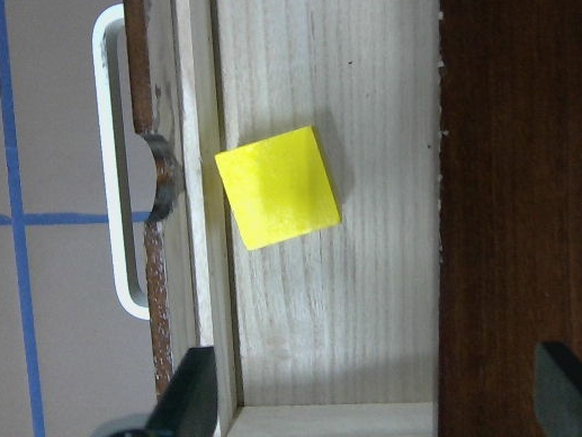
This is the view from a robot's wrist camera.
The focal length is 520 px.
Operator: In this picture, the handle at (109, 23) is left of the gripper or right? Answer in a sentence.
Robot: I'd say left.
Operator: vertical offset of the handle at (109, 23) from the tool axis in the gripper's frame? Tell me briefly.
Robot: 0.118 meters up relative to the gripper axis.
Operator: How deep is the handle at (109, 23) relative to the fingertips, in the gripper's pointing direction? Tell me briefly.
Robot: Roughly 0.114 meters ahead of the tips.
